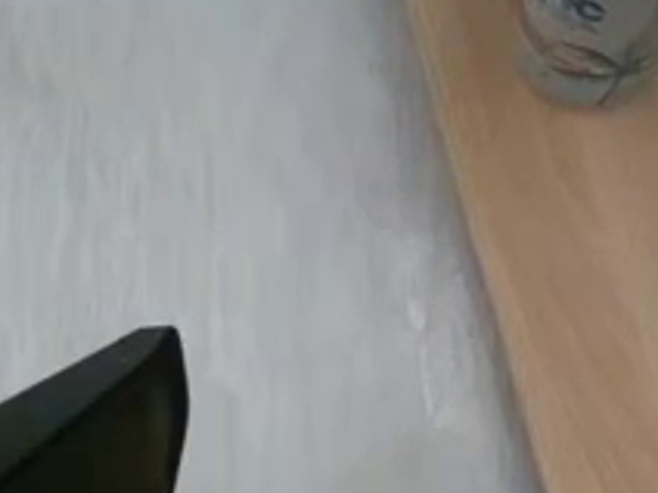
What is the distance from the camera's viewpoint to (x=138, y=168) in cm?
42.6

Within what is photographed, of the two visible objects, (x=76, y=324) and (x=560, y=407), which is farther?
(x=76, y=324)

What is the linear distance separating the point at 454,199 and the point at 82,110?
0.522 ft

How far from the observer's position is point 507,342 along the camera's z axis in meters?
0.353

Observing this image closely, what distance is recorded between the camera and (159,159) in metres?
0.426

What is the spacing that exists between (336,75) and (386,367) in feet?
0.405

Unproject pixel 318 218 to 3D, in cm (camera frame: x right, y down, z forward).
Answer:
(-0.3, -1.1, 41.4)

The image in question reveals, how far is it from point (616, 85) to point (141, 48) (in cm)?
20.3

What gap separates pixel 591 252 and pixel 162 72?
0.195 metres

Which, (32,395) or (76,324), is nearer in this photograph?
(32,395)

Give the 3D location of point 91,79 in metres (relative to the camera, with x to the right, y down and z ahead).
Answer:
(-0.098, -0.070, 0.437)

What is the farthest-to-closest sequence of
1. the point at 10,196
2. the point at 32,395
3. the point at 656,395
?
the point at 10,196 → the point at 656,395 → the point at 32,395

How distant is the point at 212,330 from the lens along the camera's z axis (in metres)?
0.409

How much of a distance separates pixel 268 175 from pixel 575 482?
0.173 metres

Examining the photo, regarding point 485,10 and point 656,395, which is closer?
point 656,395

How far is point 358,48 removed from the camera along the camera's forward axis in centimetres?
42.8

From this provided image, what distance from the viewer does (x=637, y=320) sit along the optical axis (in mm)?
350

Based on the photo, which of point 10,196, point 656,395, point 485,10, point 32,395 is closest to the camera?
point 32,395

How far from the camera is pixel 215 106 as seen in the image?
16.88 inches

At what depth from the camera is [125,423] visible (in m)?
0.091

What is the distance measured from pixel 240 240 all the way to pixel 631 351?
16.1cm

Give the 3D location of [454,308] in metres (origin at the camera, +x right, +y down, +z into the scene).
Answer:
(0.051, 0.024, 0.401)

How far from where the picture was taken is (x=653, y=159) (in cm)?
36.2
